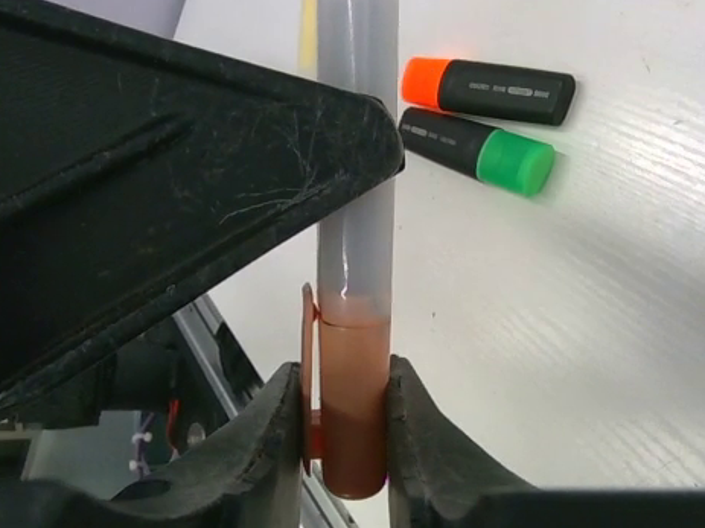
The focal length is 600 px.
[INFO] less depth (the spot at 226,330 vs the spot at 162,127): The spot at 162,127.
[INFO] which nearer the spot at 373,472 or the spot at 280,457: The spot at 280,457.
[INFO] front-most of the spot at 695,46, the spot at 305,221: The spot at 305,221.
[INFO] range to the spot at 641,108: 25 cm.
[INFO] the spot at 695,46–the spot at 226,330 distance: 38 cm.
